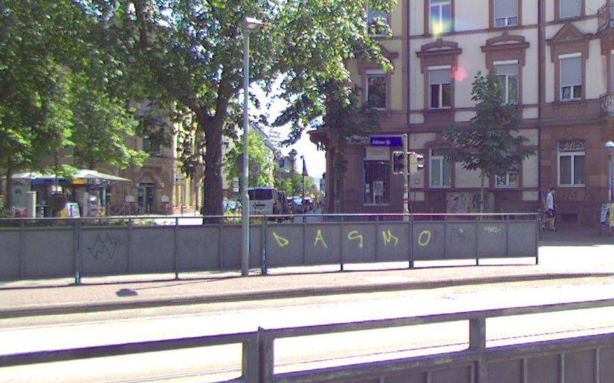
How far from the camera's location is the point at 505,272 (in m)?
11.5

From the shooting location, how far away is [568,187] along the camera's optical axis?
2936 centimetres

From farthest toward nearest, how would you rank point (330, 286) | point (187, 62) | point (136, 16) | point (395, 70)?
point (395, 70)
point (187, 62)
point (136, 16)
point (330, 286)

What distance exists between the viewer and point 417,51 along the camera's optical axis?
110 feet

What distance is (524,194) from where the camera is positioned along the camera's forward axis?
101ft

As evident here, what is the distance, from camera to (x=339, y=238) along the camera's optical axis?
12565mm

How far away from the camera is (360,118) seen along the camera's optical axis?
100ft

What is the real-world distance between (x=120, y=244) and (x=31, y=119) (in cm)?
1010

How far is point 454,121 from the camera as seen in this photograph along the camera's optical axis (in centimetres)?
2747

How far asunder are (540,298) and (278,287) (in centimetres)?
373

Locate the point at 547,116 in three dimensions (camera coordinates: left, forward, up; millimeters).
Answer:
(-10892, 29928, 3296)

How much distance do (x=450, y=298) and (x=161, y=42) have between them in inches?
501

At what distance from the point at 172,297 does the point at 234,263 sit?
2244mm

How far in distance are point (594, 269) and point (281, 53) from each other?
1126cm

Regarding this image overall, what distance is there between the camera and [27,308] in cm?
899

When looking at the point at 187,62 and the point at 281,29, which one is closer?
the point at 281,29

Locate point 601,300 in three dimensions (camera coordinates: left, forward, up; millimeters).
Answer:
(-3989, 8883, -1429)

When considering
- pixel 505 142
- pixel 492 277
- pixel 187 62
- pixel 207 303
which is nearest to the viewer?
pixel 207 303

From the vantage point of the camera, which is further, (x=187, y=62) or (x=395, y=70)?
(x=395, y=70)

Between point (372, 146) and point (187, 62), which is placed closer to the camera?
point (187, 62)

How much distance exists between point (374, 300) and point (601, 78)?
76.0 ft

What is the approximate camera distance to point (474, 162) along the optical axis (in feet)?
106

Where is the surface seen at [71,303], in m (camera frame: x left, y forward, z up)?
(2.87, 9.23, -1.35)
